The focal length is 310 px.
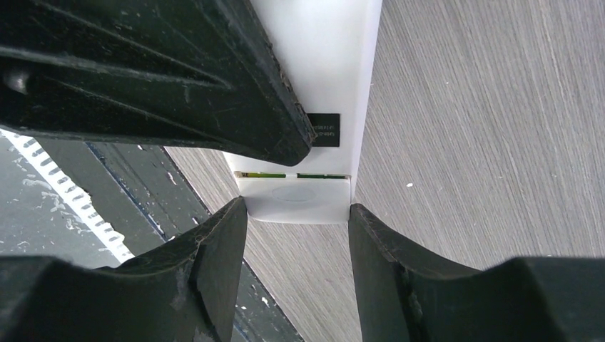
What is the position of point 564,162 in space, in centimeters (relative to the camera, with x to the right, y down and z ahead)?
(23.7, -0.8, 27.8)

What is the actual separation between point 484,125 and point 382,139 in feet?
0.289

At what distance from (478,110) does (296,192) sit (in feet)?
0.692

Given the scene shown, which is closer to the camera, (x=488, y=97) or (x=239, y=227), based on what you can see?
(x=239, y=227)

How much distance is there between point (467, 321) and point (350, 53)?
61 millimetres

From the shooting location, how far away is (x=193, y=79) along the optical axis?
0.070 meters

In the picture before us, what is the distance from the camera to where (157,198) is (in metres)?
0.310

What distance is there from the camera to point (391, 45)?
0.809 feet

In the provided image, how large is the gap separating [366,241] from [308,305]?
0.292 metres

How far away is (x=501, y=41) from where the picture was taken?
9.51 inches

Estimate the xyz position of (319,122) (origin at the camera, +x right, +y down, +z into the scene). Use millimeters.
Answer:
(5, -16, 97)

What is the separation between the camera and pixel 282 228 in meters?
0.319

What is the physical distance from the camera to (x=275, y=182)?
5.08 inches

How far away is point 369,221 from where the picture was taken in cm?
11.2

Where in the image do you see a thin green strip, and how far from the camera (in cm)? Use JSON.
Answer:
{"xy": [260, 174], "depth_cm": 12.7}

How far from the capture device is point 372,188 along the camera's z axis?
0.973 feet

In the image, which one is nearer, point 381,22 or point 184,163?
point 381,22

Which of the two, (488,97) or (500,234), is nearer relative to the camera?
(488,97)
